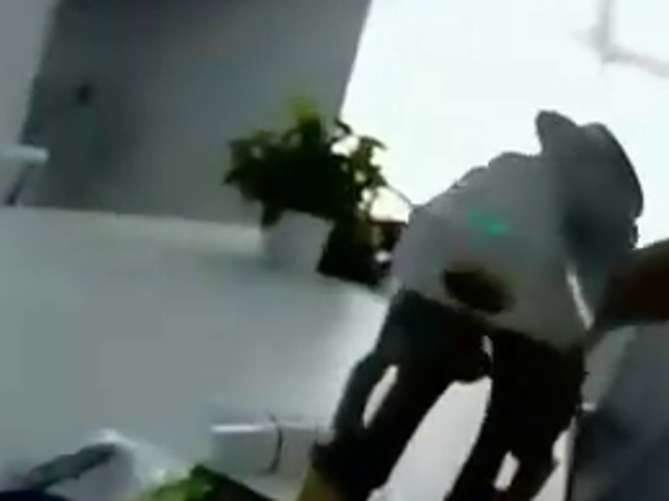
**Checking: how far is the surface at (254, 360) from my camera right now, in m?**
0.508 metres

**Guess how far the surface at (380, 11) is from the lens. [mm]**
2491 millimetres

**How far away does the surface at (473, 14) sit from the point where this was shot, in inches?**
93.5 inches

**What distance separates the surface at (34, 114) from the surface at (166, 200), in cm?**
119.1 centimetres

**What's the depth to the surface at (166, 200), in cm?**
275.4 centimetres

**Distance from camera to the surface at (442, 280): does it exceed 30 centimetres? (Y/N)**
N

